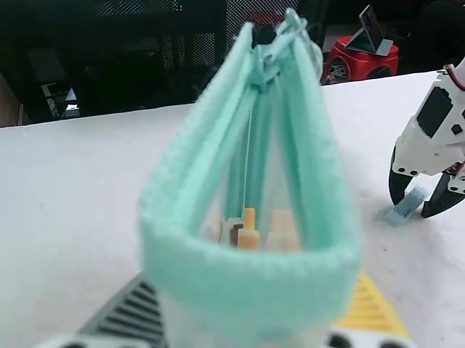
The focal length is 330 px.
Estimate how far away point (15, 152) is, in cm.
41.3
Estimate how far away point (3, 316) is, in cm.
25.5
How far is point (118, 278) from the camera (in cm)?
28.2
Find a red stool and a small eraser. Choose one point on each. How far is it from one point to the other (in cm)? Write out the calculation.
Red stool: pixel (346, 65), depth ≈ 152.5 cm
Small eraser: pixel (404, 209), depth ≈ 33.5 cm
Difference in the image plane ≈ 64.6 cm
Depth difference = 152.5 - 33.5 = 119.0 cm
Total distance = √(difference in the image plane² + depth difference²) = √(64.6² + 119.0²) = 135.4 cm
